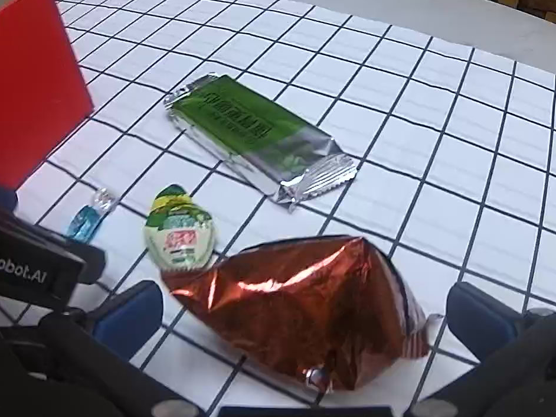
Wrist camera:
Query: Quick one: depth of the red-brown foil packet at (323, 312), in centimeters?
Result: about 13.2 centimeters
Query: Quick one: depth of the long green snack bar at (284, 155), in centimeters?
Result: about 23.8 centimeters
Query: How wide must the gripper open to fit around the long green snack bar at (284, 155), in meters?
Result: about 0.048 meters
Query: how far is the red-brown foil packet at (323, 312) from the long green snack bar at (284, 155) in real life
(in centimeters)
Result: about 12.1 centimeters
